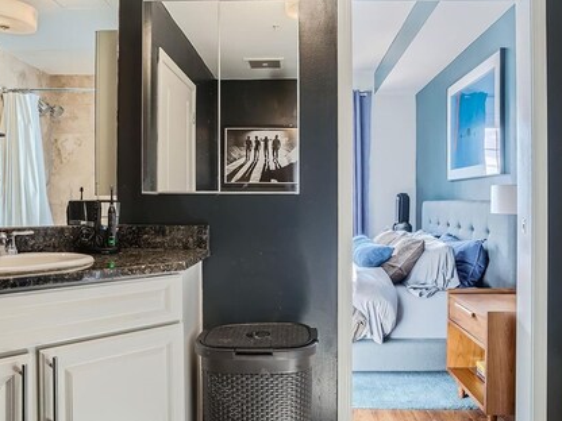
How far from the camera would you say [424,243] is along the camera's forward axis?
318 cm

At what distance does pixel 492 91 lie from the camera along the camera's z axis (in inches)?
120

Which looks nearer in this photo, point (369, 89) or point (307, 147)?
point (307, 147)

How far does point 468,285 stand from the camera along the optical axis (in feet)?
9.53

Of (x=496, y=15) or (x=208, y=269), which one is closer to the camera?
(x=208, y=269)

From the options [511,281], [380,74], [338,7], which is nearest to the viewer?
[338,7]

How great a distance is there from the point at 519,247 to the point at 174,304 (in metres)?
1.53

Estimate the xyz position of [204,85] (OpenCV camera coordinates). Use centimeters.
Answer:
(-34, -56, 198)

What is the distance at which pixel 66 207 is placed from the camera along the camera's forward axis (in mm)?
1942

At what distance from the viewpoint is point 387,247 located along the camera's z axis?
3262mm

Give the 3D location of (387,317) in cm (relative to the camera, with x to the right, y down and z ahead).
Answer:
(66, 66, 274)

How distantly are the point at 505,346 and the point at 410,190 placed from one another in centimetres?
366

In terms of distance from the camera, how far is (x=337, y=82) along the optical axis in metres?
1.92

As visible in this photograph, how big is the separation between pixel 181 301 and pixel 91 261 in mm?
335

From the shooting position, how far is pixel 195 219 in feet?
6.49

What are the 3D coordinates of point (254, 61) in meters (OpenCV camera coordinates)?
(-0.11, -0.66, 1.95)

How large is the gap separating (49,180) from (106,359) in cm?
89

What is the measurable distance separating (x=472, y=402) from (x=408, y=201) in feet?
10.5

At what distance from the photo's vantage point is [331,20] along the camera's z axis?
6.29 feet

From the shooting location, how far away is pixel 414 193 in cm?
560

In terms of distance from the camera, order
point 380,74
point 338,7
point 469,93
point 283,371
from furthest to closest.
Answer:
point 380,74, point 469,93, point 338,7, point 283,371

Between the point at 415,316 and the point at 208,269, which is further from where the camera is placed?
the point at 415,316

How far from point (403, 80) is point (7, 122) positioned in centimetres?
411
